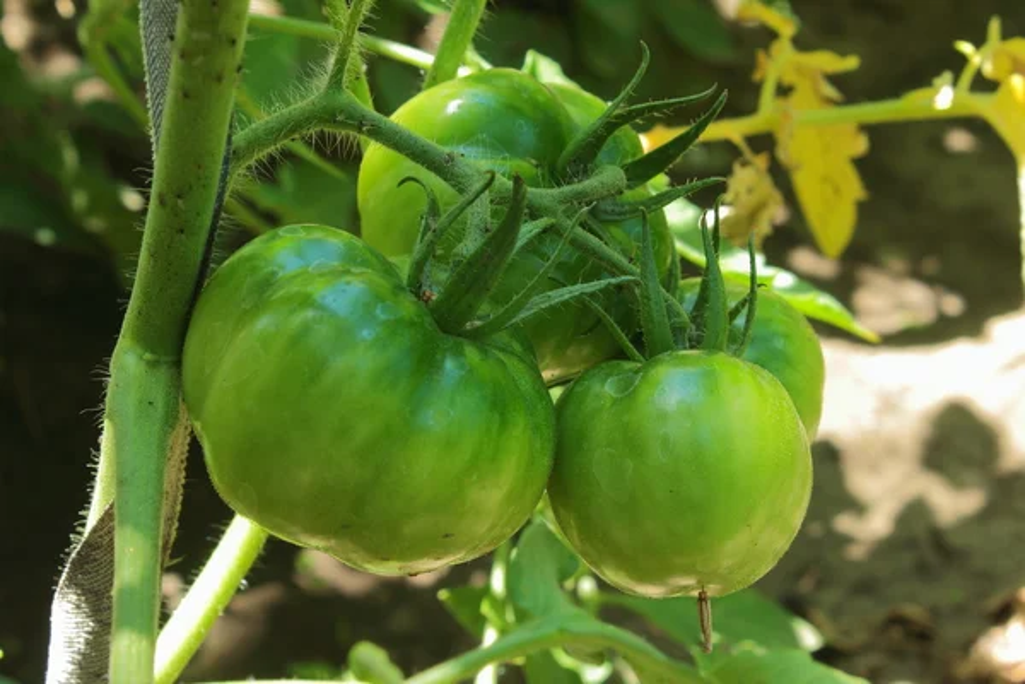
[request] Estimate, in the real 3D scene, the distance from the point at 236,445 to the large green tomato at pixel 361,407. [millimetres]
[reply] About 25 mm
[request] How far away from the viewer does the cluster of green tomatoes at pixel 480,351 sit? [millimetres]
[reply] About 341 mm
[request] Depth estimate for the large green tomato at pixel 361,407, please. [millimetres]
[reply] About 326 mm
[request] Which is the more distant of the point at 595,347 and the tomato calyx at pixel 489,262?
[reply] The point at 595,347
